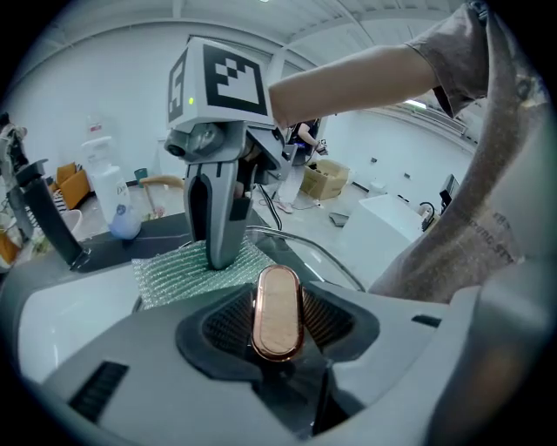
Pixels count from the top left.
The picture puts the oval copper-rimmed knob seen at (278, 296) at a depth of seventy-eight millimetres.
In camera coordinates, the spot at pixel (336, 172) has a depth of two thousand four hundred nine millimetres.
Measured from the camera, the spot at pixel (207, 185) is one hundred eighteen millimetres away.
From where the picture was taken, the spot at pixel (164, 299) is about ninety-three millimetres away.
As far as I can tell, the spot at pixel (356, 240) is one thousand one hundred ninety-four millimetres from the camera.
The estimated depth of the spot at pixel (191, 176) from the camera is one hundred thirty-one millimetres.
